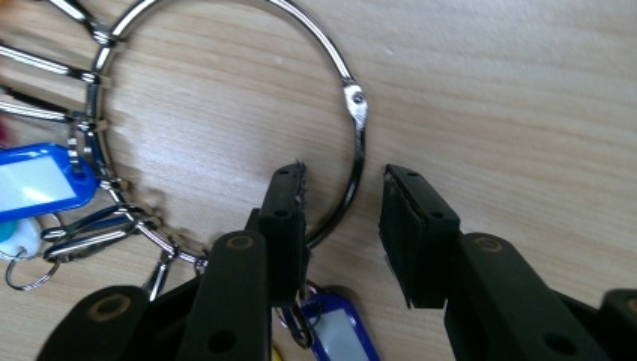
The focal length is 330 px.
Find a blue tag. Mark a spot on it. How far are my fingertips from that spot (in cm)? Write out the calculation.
Where the fingertips would meet: pixel (343, 199), depth ≈ 11.2 cm
Blue tag: pixel (42, 188), depth ≈ 10.2 cm
Ahead = object depth − fingertip depth = 10.2 − 11.2 = -1.0 cm
Right of the fingertips ≈ -9.6 cm
Down from the fingertips ≈ -0.4 cm
Total distance = √(ahead² + right² + down²) = √((-1.0)² + (-9.6)² + (-0.4)²) = 9.7 cm
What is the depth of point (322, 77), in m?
0.100
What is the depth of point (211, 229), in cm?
11.5
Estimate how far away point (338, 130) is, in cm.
10.4
